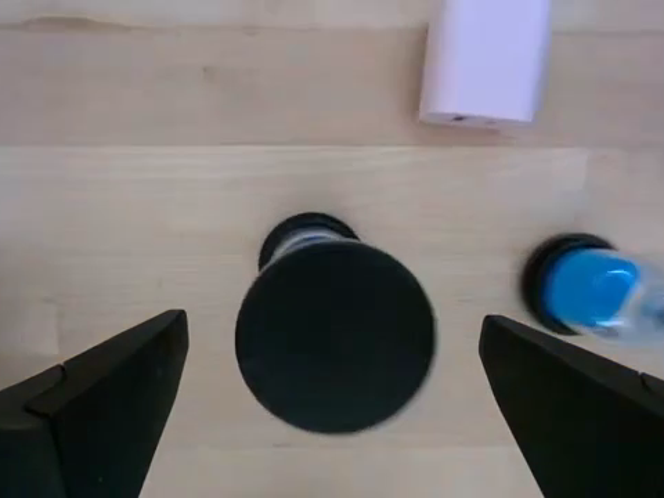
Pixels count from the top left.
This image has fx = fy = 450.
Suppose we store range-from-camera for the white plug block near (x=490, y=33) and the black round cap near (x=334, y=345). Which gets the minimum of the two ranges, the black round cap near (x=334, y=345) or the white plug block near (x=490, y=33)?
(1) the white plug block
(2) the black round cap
2
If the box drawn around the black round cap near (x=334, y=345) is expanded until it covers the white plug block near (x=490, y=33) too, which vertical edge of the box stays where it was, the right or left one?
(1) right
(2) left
2
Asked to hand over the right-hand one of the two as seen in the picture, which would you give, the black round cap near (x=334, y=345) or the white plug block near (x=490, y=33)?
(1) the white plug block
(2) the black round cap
1
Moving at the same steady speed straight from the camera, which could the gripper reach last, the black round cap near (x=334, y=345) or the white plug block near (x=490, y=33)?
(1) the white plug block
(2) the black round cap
1
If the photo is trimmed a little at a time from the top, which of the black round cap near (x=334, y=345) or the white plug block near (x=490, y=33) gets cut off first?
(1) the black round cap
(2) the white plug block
2
